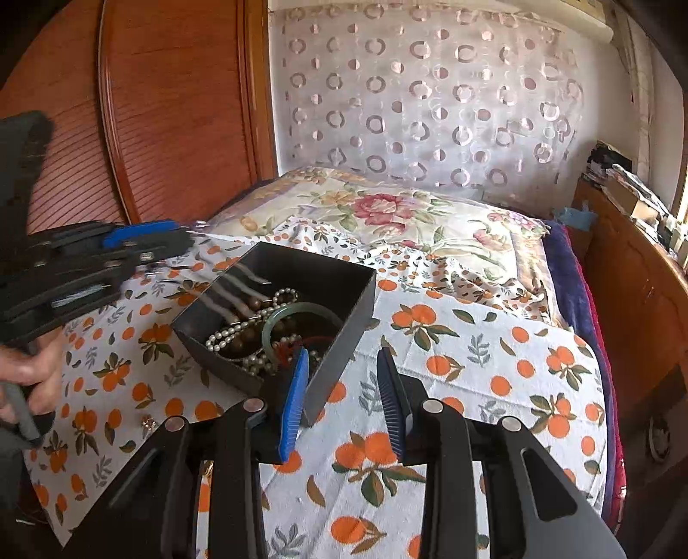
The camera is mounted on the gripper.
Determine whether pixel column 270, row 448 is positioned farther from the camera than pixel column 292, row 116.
no
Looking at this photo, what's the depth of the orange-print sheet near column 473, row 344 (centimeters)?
22.5 cm
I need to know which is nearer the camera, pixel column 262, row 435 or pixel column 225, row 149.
pixel column 262, row 435
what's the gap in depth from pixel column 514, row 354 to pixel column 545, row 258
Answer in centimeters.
59.4 cm
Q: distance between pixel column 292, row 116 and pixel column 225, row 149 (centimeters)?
114.7 cm
